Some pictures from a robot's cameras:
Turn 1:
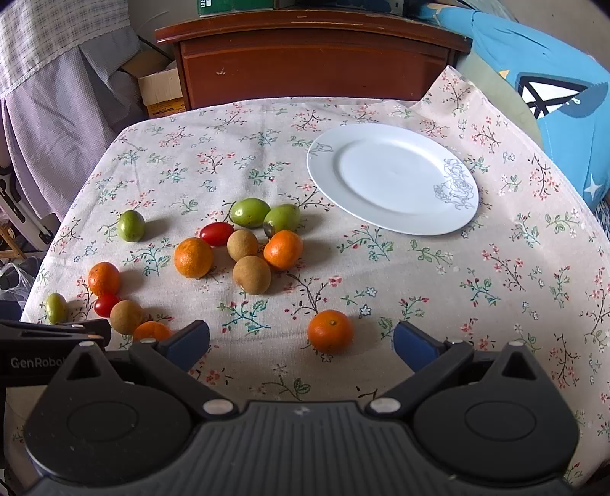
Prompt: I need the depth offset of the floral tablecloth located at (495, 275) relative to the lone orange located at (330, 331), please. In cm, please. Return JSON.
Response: {"result_cm": 5.2}

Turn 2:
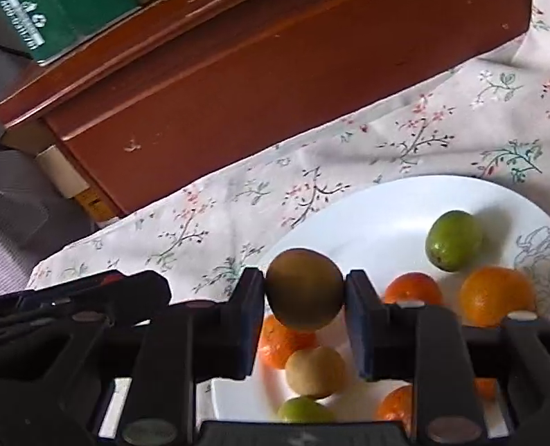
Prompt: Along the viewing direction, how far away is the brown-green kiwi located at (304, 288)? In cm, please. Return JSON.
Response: {"result_cm": 14.1}

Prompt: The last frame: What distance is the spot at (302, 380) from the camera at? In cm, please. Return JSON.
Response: {"result_cm": 24.7}

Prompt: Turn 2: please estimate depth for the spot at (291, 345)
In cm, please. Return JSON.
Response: {"result_cm": 26.4}

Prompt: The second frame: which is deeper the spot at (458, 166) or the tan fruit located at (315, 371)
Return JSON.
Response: {"result": "spot at (458, 166)"}

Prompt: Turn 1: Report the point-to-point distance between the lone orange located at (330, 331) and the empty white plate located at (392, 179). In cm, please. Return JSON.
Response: {"result_cm": 20.2}

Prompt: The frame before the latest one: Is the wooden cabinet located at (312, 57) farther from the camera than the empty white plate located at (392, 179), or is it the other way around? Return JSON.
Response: {"result": "wooden cabinet"}

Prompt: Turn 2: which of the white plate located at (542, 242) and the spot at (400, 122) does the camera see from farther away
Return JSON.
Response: {"result": "spot at (400, 122)"}

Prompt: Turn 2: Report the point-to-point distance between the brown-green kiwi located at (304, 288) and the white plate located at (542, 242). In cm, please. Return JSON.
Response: {"result_cm": 16.0}

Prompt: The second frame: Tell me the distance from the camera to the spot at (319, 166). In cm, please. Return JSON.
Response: {"result_cm": 37.7}

